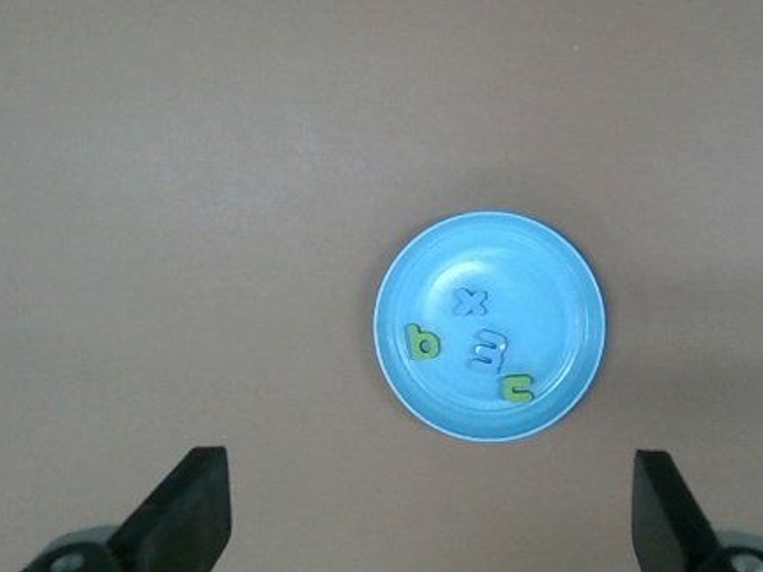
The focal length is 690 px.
Query: I'm wondering whether the blue plate is less wide than 12 cm. Return a boolean.
Result: false
Query: Could you estimate how far the blue plate is from the camera? Tell me briefly.
Result: Its depth is about 61.1 cm.
